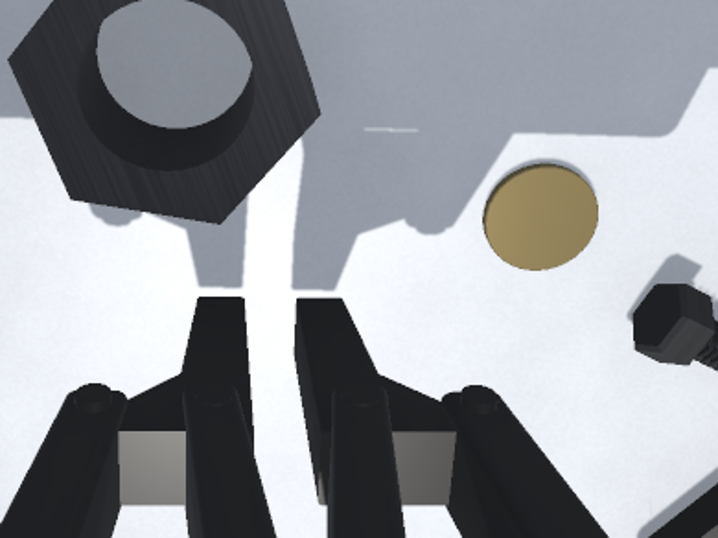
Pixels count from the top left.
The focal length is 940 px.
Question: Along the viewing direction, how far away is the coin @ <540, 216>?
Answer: approx. 6.2 inches

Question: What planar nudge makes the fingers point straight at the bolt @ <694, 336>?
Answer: right: 2.7 inches / down: 0.1 inches

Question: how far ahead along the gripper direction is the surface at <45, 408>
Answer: approx. 0.6 inches

